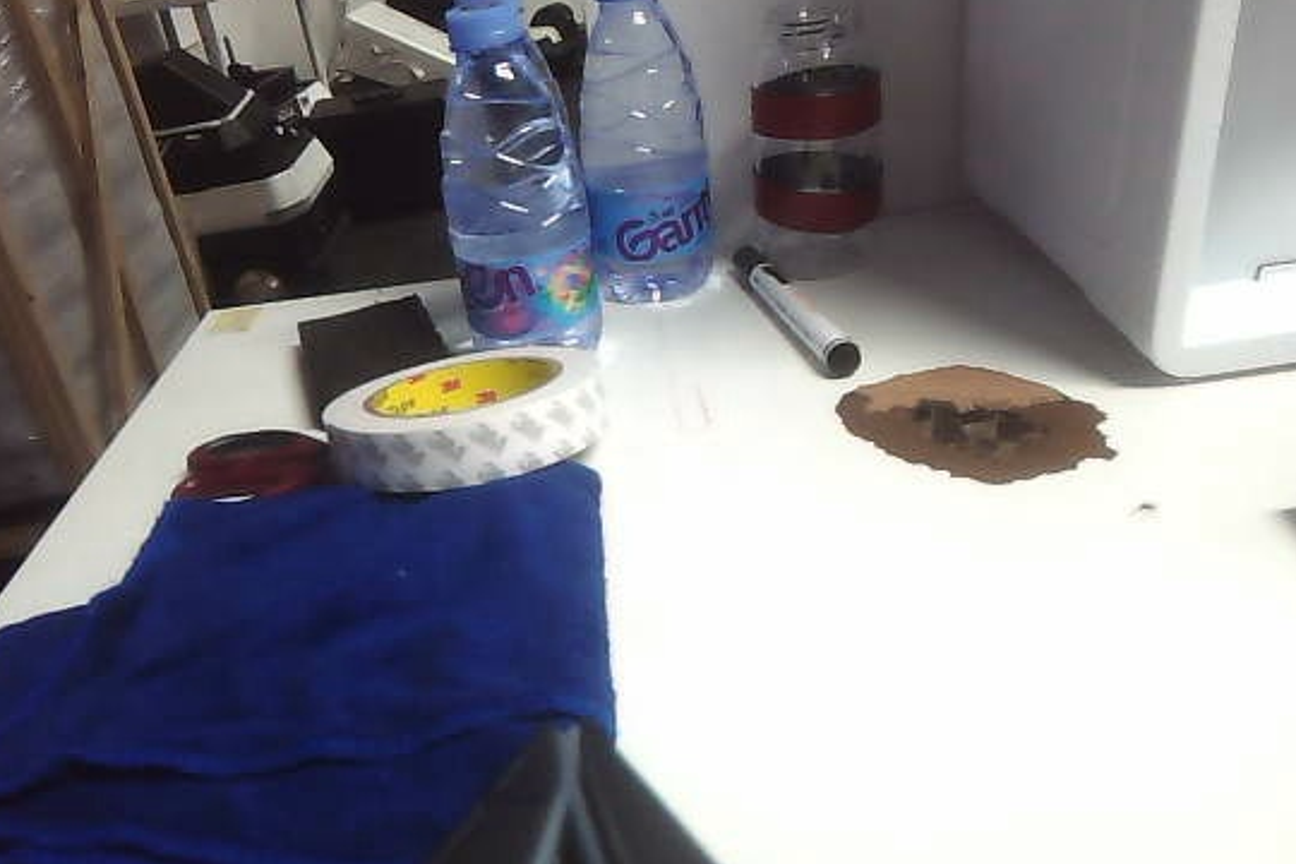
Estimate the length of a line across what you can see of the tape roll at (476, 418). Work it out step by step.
Real span ~ 11.0 cm
Edge pixels: (332, 444), (604, 396)
Apparent span = sqrt((604 - 332)**2 + (444 - 396)**2) = 276 px
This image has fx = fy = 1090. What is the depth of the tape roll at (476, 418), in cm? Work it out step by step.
Distance = focal length * real span / apparent span = 1090 * 11.0 / 276 = 43.4 cm
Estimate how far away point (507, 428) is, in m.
0.41
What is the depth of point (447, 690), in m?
0.32
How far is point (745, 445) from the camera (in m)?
0.45
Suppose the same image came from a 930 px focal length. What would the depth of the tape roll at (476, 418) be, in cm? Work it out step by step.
Distance = focal length * real span / apparent span = 930 * 11.0 / 276 = 37.1 cm
